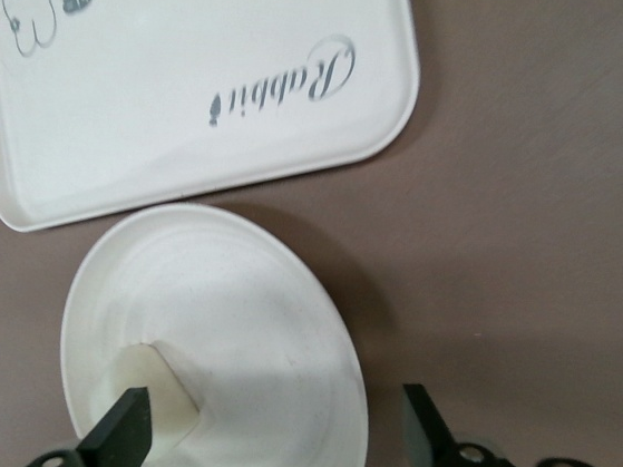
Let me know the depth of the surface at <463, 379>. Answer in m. It's roughly 0.197 meters from the lens.
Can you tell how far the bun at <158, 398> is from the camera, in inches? The depth is 9.4 inches.
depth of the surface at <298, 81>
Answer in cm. It's 21.3 centimeters away.
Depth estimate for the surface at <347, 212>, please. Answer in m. The surface at <347, 212> sits about 0.213 meters away.
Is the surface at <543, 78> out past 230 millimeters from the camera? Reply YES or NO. NO
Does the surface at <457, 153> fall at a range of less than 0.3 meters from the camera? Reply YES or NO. YES
